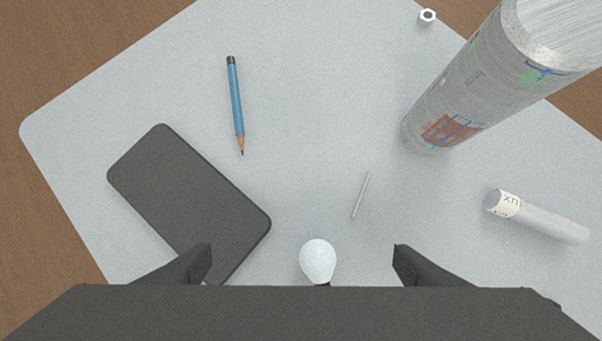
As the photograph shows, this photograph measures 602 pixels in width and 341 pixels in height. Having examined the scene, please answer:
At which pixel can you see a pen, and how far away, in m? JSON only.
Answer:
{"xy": [236, 101], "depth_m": 0.239}

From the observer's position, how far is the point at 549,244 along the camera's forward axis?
20.5 cm

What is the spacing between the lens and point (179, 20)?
0.914 feet

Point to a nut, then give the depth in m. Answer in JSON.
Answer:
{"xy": [428, 19], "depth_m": 0.256}

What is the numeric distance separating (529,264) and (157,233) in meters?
0.335

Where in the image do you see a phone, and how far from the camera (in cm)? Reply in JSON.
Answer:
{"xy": [189, 200], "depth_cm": 21.7}

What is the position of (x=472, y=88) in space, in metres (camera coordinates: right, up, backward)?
(0.099, 0.047, -0.134)

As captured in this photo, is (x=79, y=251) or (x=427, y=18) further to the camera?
(x=427, y=18)

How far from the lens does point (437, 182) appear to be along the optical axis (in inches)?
8.71

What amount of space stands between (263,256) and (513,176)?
0.807 ft

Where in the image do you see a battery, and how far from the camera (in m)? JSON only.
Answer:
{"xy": [536, 217], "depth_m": 0.191}

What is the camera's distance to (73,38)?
27.9 cm

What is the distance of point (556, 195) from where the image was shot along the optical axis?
21.5 cm

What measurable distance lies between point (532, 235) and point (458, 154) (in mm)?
93

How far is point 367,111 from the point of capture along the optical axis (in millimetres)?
241

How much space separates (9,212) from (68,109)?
0.116m

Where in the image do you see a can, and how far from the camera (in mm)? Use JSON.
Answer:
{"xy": [505, 70], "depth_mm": 114}

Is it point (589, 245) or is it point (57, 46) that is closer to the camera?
point (589, 245)

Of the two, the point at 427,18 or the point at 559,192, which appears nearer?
the point at 559,192

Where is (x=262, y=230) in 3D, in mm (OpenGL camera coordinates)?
(-35, -54, -208)

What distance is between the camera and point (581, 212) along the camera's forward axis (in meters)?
0.210

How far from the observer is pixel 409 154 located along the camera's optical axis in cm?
22.9

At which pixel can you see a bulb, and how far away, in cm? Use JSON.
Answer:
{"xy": [318, 261], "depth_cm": 17.9}
